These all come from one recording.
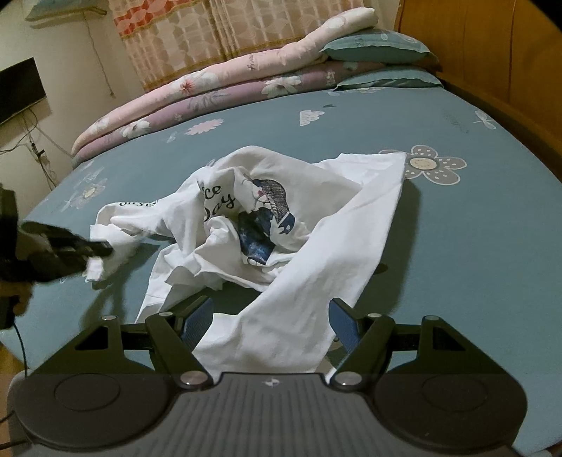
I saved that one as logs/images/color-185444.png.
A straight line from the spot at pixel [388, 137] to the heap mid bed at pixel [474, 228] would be 0.295 m long.
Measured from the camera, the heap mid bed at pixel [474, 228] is 0.256 m away.
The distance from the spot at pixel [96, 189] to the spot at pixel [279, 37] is 2.051 m.
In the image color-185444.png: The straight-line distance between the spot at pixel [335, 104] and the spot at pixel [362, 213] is 0.615 m.
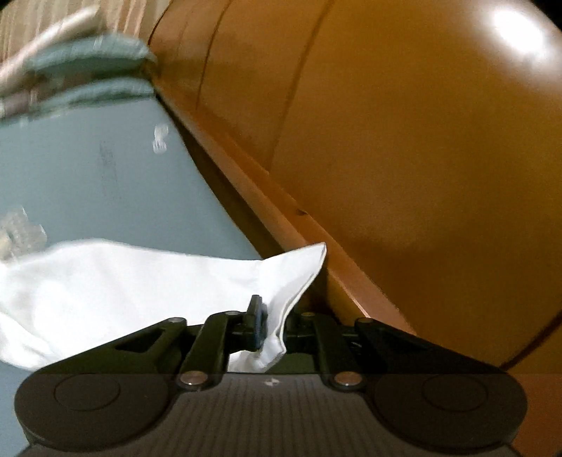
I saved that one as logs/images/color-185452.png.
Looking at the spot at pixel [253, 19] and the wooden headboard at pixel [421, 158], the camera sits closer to the wooden headboard at pixel [421, 158].
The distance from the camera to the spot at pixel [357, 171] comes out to 0.168 m.
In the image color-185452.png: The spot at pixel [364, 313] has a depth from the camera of 0.137 m.
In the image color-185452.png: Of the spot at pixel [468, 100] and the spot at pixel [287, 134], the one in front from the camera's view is the spot at pixel [468, 100].
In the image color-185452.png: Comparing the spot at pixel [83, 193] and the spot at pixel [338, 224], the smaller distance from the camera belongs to the spot at pixel [338, 224].
